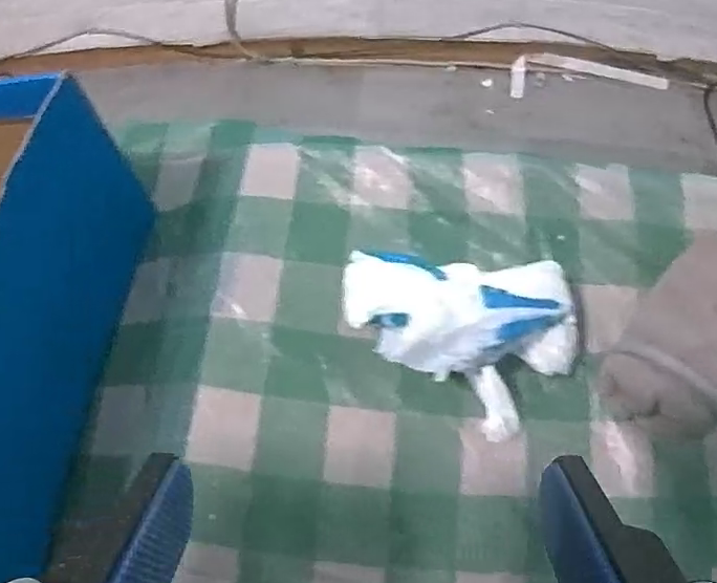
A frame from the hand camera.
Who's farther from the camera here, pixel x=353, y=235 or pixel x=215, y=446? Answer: Pixel x=353, y=235.
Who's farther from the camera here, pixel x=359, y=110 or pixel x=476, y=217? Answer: Pixel x=359, y=110.
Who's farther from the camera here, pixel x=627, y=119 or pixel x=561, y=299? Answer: Pixel x=627, y=119.
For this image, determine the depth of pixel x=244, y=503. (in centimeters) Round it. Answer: 26 centimetres.
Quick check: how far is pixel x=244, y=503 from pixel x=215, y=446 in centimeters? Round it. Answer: 3 centimetres.
